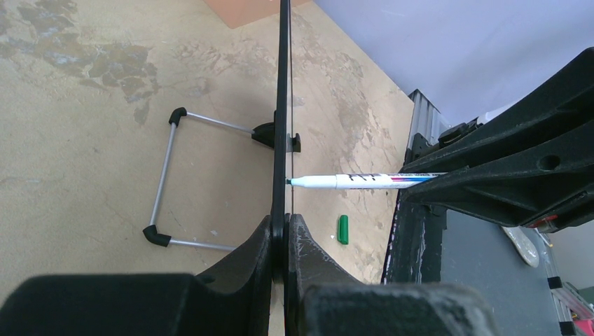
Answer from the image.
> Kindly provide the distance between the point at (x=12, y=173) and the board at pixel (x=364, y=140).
Going straight from the point at (x=12, y=173) to the board at pixel (x=364, y=140) covers 0.484 m.
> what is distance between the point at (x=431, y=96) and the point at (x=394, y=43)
A straight line from the point at (x=431, y=96) to the point at (x=394, y=43) would be 0.180 m long.
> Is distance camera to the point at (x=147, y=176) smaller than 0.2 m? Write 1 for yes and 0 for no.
0
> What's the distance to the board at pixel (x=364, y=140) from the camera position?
Along the camera's viewing axis, the board at pixel (x=364, y=140) is 0.567 m out.
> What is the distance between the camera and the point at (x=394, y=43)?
Along the camera's viewing axis, the point at (x=394, y=43) is 0.760 m out.
